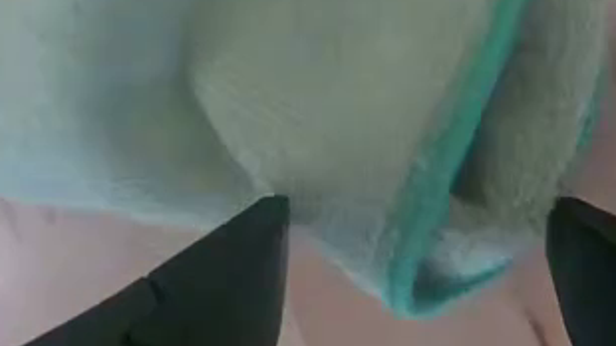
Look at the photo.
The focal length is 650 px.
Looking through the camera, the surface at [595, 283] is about 87 mm away.
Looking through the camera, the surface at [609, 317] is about 84 mm away.
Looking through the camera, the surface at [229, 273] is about 78 mm away.
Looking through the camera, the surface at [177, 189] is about 142 mm away.
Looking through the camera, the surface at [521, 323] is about 126 mm away.
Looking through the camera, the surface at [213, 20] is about 135 mm away.
